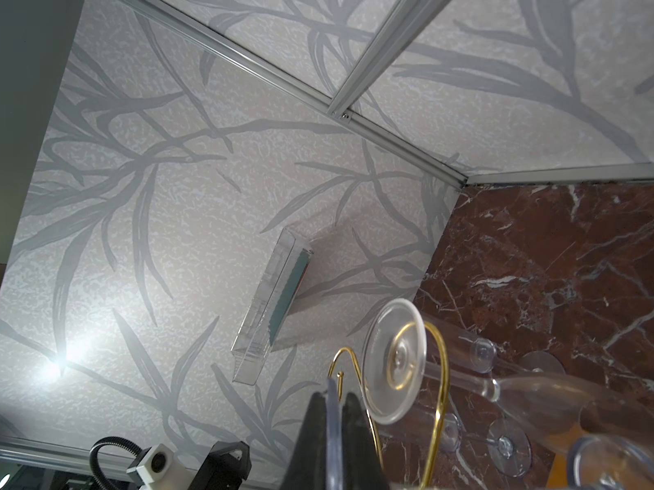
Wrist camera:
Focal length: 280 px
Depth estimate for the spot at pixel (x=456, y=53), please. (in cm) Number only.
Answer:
36.6
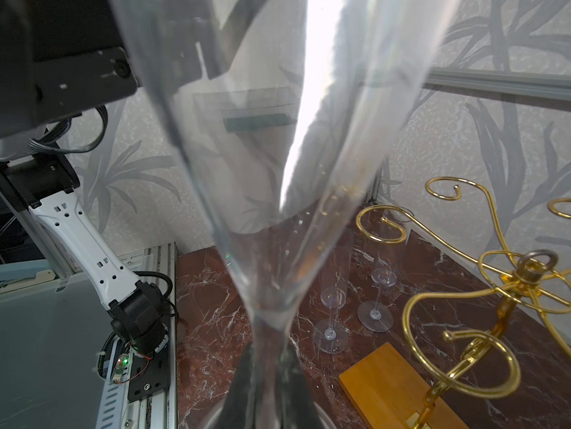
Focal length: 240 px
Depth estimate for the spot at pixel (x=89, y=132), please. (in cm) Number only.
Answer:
53.0
